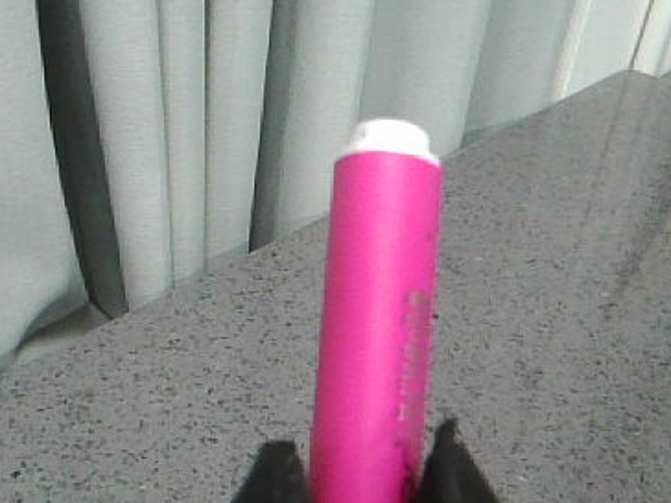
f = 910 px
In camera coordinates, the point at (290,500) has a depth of 4 in.
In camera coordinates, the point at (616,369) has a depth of 16 in.
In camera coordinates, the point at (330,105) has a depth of 18 in.
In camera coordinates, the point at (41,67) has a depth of 13 in.
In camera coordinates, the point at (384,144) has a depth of 4 in.
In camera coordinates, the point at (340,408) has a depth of 4 in.
